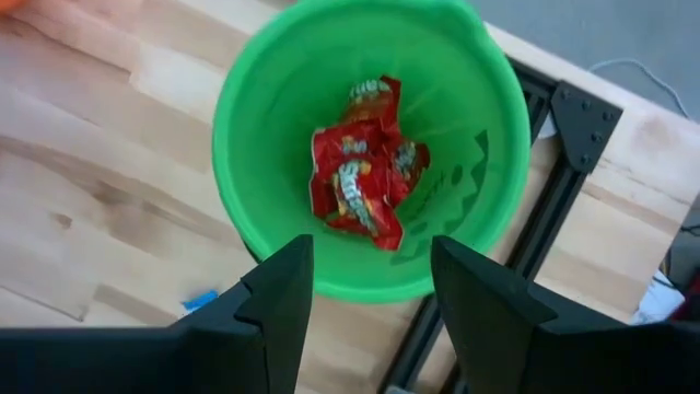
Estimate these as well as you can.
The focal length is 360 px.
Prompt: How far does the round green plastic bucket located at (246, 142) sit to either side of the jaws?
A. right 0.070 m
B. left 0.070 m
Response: B.

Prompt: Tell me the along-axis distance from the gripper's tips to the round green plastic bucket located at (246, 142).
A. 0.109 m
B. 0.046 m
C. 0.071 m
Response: A.

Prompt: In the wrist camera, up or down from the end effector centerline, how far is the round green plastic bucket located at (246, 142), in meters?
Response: up 0.011 m

